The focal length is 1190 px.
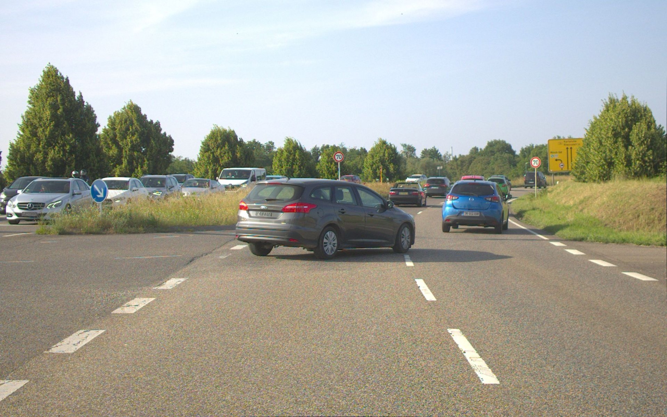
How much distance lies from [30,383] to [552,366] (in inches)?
167

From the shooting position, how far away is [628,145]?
206ft

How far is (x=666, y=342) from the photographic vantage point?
451 inches

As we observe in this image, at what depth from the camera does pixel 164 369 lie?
942cm

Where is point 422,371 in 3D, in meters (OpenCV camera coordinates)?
(0.73, 1.33, 9.52)

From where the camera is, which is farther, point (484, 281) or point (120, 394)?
point (484, 281)

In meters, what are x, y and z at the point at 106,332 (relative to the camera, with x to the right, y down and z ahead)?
(-2.19, 1.25, 11.62)

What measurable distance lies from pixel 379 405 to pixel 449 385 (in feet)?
3.13

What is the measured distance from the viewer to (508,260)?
2267 centimetres

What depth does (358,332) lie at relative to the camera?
11.9m

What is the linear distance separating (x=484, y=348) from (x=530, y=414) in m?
2.85

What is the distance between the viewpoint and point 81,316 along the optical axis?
13028mm

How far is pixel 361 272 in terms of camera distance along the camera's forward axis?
1929 centimetres

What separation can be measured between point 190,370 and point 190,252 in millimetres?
14277

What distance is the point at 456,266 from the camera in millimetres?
20938

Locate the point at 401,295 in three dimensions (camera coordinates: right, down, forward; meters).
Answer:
(0.91, 1.18, 15.56)

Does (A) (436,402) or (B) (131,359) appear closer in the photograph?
(A) (436,402)

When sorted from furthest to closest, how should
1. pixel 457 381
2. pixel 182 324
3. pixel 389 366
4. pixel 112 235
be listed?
1. pixel 112 235
2. pixel 182 324
3. pixel 389 366
4. pixel 457 381

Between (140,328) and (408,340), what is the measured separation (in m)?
2.71

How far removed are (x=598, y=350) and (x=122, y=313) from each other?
17.5 feet

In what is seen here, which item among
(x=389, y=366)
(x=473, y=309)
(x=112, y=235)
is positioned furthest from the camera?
(x=112, y=235)

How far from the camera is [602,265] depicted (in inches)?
862

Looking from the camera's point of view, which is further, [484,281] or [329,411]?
[484,281]
